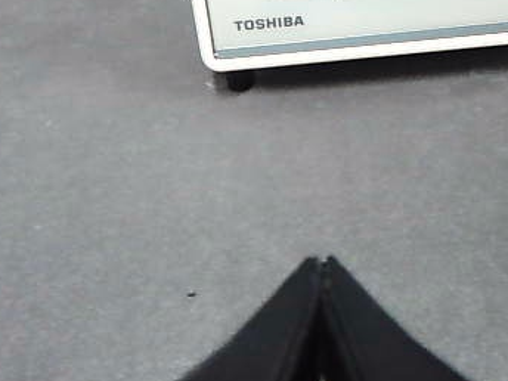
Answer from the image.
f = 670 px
Input: How far forward must the end effector still travel before its fingertips draw level with the oven at (457, 27) (centimetres)? Number only.
Output: 31.1
Input: In which lateral direction, left or right, does the oven at (457, 27) sit relative to the gripper?
Output: right
